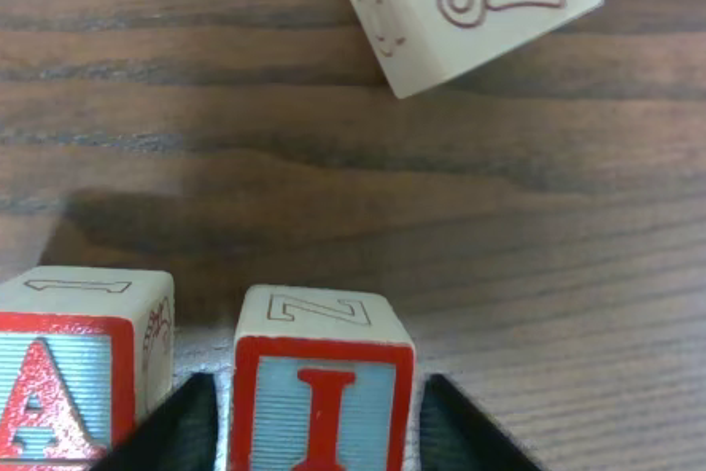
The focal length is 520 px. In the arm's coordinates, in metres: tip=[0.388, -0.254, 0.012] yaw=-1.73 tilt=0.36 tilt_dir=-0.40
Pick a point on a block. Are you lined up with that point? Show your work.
Block: at (45, 395)
Spot straight below the gripper: (308, 399)
Error right in the picture ≈ -0.043 m
Error up in the picture ≈ 0.007 m
Picture right, in the arm's axes = (cos(yaw), sin(yaw)) = (cos(-1.73), sin(-1.73)) = (-0.159, -0.987)
Picture up, in the arm's axes = (-sin(yaw), cos(yaw)) = (0.987, -0.159)
Move = error right × picture right + error up × picture up = -0.043 × (-0.159, -0.987) + 0.007 × (0.987, -0.159) = (0.014, 0.041) m
New position = tip + move = (0.388, -0.254) + (0.014, 0.041) = (0.402, -0.213) m
Length of the move = √(0.014² + 0.041²) = 0.043 m
Lined up (within 0.02 m)? 0.043 ≥ 0.02, so no
